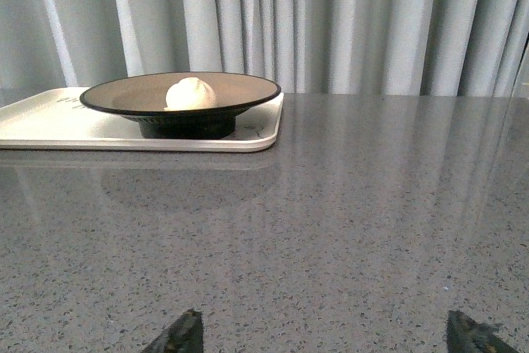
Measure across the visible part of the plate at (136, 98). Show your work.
True size ≈ 17.1 cm
Opposite edges: (85, 105), (255, 105)
Size in pixels = 255 − 85 = 170 px
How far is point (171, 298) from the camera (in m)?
0.219
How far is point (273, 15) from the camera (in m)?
0.637
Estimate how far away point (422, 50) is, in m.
0.654
